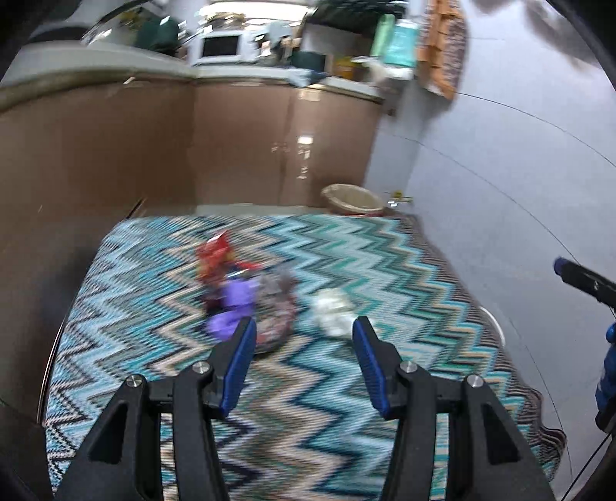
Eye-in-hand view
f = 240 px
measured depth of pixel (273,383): 7.7 in
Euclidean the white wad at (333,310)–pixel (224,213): 44.4 in
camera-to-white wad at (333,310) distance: 9.1 in
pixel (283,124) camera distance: 38.7 in
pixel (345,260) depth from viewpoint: 13.8 in
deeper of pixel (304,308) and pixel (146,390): Pixel (304,308)
